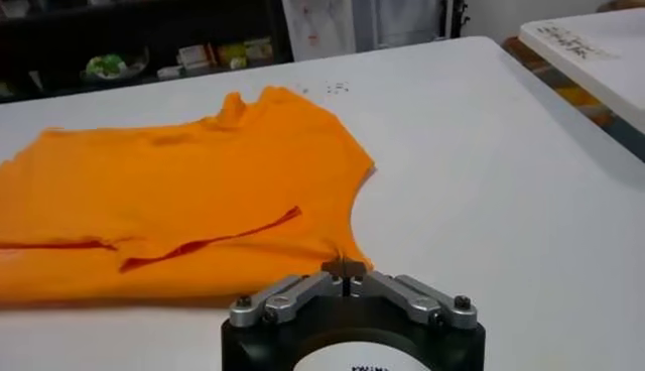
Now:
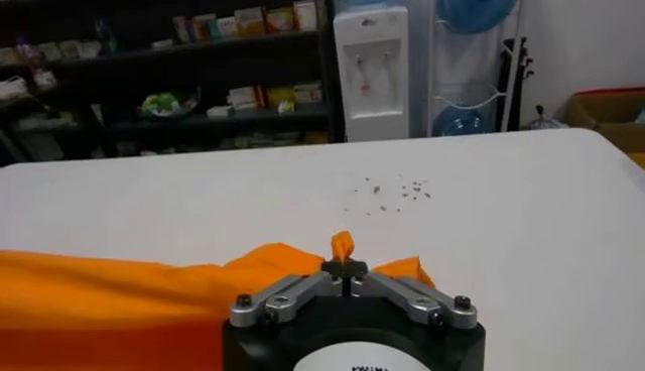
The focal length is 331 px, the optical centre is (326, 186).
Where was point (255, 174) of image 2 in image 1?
[201, 93]
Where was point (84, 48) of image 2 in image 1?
[10, 8]
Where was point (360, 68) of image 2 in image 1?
[306, 18]
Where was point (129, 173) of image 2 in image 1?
[80, 105]
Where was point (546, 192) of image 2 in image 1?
[439, 78]
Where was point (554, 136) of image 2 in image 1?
[455, 43]
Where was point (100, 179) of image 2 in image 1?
[51, 112]
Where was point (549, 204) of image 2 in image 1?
[439, 85]
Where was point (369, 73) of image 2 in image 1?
[315, 22]
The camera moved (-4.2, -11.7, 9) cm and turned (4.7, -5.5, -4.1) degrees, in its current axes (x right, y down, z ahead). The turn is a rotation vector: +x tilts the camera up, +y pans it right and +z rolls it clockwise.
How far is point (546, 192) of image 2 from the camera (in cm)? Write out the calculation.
In image 1: (439, 78)
Lens distortion: small
Without the rotation = (439, 78) rotated by (-4.7, 5.5, 4.1) degrees = (479, 113)
Parallax in y = 113 − 192 = -79 px
Pixels from centre = 113 − 186 = -73 px
Depth = (focal length × move down − pixels from centre × move ahead) / parallax = (331 × (-11.7) − (-73) × 9) / (-79) = (-3872.7 − (-657)) / (-79) = -3215.7 / (-79) = 40.7 cm
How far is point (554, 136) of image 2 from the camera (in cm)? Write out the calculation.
In image 1: (455, 43)
Lens distortion: small
Without the rotation = (455, 43) rotated by (-4.7, 5.5, 4.1) degrees = (498, 79)
Parallax in y = 79 − 136 = -57 px
Pixels from centre = 79 − 186 = -107 px
Depth = (focal length × move down − pixels from centre × move ahead) / parallax = (331 × (-11.7) − (-107) × 9) / (-57) = (-3872.7 − (-963)) / (-57) = -2909.7 / (-57) = 51.0 cm
